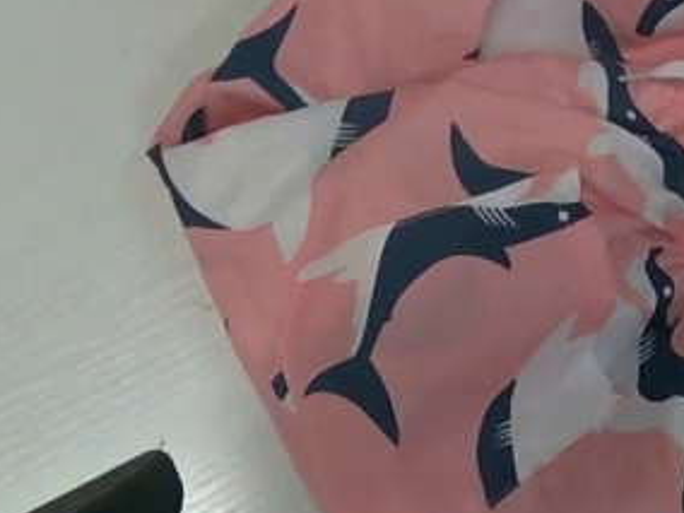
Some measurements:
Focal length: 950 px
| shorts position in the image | (559, 297) |
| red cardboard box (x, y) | can't see any red cardboard box |
